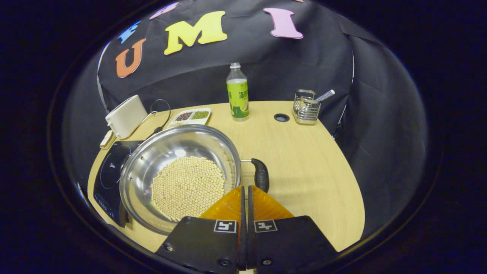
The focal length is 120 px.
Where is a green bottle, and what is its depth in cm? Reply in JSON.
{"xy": [237, 93], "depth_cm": 33.4}
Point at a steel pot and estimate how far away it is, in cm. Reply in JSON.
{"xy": [182, 175], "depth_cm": 22.9}
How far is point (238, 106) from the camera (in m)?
0.37
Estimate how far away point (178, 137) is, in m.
0.27
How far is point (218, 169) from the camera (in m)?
0.24
